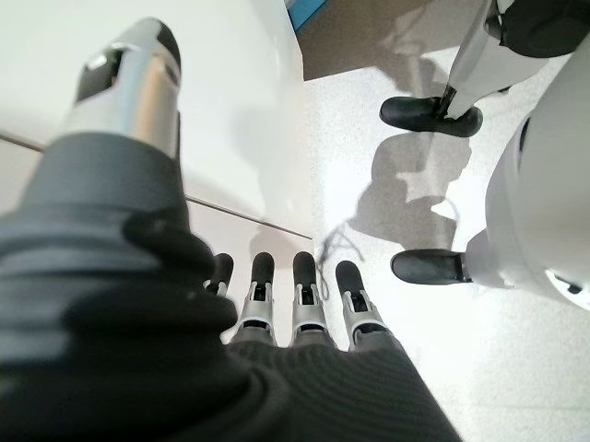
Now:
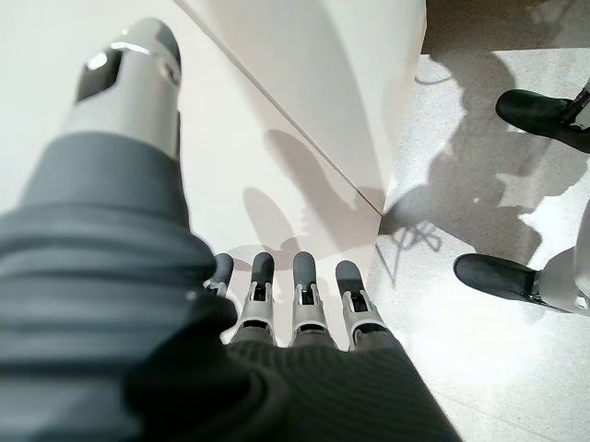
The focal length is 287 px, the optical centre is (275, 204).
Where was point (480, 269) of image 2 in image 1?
[414, 263]
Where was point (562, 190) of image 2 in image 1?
[457, 174]
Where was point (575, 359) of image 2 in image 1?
[518, 323]
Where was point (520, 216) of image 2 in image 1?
[430, 207]
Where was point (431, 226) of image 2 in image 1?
[360, 235]
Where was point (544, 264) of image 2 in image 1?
[465, 246]
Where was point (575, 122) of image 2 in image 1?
[448, 115]
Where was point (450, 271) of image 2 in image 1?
[389, 272]
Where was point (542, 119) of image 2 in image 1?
[421, 117]
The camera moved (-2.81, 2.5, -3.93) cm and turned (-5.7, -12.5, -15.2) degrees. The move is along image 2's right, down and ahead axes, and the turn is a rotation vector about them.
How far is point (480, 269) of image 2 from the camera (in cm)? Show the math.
Same point in image 1: (414, 263)
Lens distortion: too large to triangulate
Estimated depth ≈ 55.0 cm
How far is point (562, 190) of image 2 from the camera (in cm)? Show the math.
Same point in image 1: (457, 174)
Lens distortion: too large to triangulate
Estimated depth ≈ 54.4 cm
